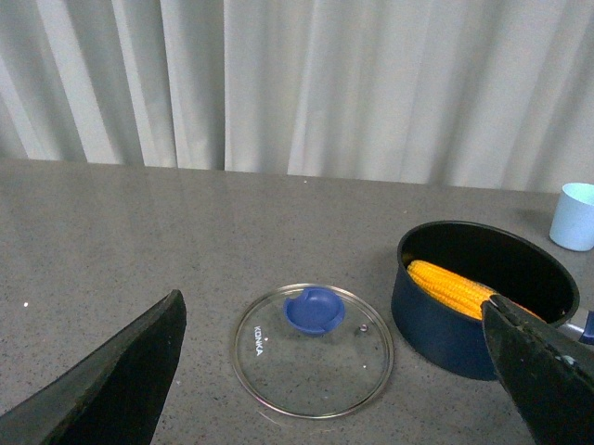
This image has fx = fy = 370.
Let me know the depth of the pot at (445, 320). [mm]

331

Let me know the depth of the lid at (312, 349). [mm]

382

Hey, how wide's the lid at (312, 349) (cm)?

16.5

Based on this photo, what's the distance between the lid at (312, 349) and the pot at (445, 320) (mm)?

135

